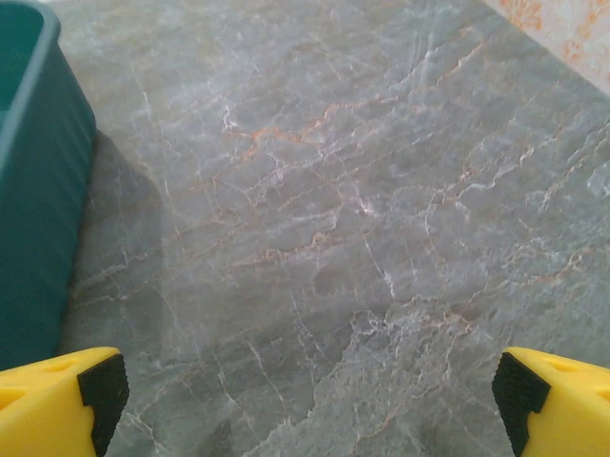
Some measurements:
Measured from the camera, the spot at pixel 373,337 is 5.8 inches away.
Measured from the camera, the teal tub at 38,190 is 5.7 inches away.
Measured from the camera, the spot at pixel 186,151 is 8.5 inches away.
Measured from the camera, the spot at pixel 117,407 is 3.5 inches away.
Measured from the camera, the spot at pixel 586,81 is 9.2 inches away.
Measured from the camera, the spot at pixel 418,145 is 8.2 inches away.
